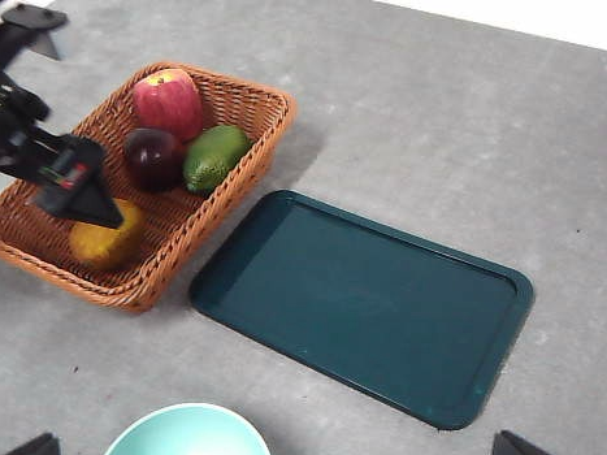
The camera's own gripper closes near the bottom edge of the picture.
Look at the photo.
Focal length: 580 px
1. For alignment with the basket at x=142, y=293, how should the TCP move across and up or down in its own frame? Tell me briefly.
It's 106 mm left and 84 mm down.
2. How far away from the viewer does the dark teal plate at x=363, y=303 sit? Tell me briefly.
The dark teal plate sits 505 mm from the camera.
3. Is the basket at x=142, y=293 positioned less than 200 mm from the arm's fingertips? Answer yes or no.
No.
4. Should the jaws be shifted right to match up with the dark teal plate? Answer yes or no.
Yes.
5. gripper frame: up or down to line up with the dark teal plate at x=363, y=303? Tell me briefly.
It's down in the gripper's frame.
